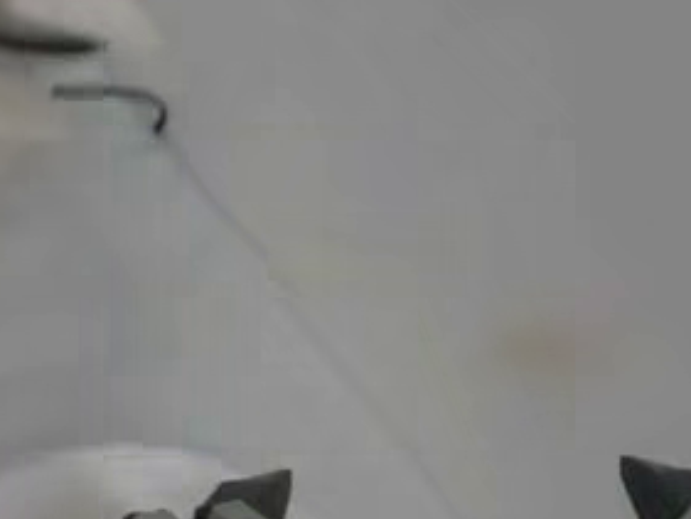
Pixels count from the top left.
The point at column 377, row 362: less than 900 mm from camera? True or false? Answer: True
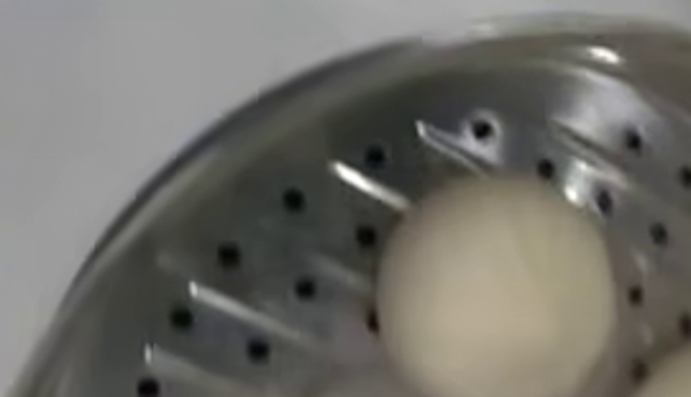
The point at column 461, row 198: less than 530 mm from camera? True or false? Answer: True
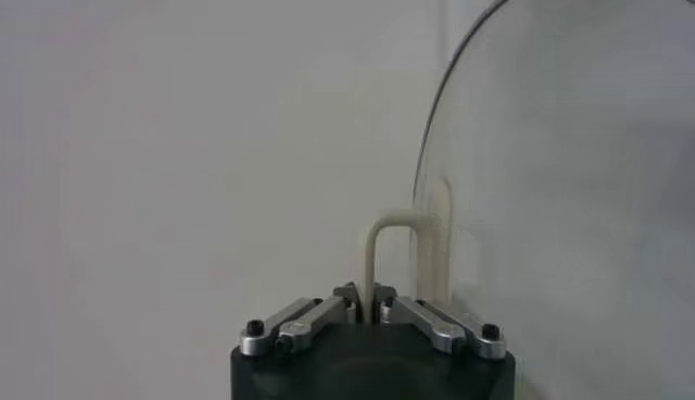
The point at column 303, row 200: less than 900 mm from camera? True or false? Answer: True
